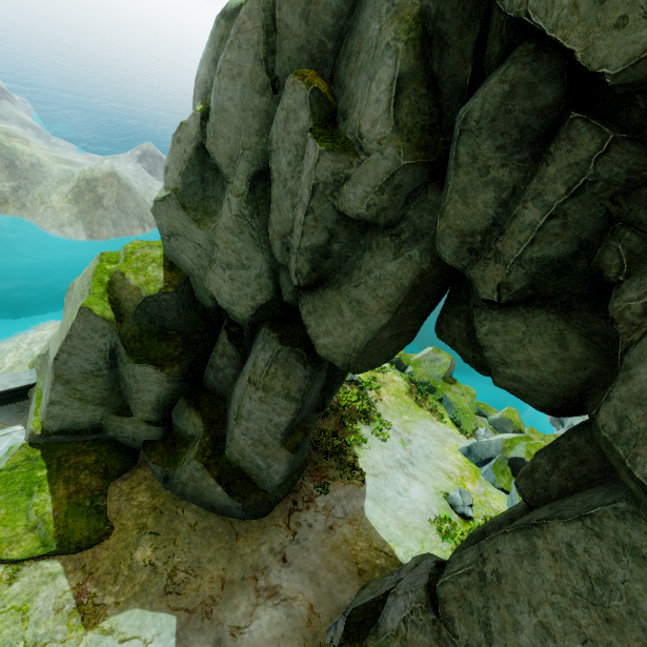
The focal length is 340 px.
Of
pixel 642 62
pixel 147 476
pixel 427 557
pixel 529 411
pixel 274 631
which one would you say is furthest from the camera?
pixel 529 411

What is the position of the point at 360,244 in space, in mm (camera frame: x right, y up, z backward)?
(676, 1435, -6139)

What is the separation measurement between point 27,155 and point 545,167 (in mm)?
50530

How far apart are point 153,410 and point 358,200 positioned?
32.8ft

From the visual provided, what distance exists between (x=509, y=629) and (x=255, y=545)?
906 cm

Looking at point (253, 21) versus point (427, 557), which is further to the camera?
point (427, 557)

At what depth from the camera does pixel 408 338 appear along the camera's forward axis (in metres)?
7.23

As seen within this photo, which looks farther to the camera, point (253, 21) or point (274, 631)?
point (274, 631)

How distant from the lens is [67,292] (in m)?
11.2

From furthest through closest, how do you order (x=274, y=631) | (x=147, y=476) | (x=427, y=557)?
1. (x=147, y=476)
2. (x=274, y=631)
3. (x=427, y=557)

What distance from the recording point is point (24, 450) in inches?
432

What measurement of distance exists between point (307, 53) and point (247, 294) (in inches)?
199

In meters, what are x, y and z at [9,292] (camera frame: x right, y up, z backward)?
(-29.06, 2.81, -31.68)

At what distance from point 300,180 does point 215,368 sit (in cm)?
775

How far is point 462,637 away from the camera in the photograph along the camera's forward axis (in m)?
4.76

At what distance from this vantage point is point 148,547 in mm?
10191

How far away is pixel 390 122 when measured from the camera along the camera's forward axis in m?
4.53

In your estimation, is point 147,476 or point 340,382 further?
point 147,476

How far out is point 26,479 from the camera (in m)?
10.3

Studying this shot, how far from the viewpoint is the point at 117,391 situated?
37.4ft

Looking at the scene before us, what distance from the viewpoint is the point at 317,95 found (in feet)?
17.2

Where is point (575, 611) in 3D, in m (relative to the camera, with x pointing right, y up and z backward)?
(2.56, -2.92, -3.35)

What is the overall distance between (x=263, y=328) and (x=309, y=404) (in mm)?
2649
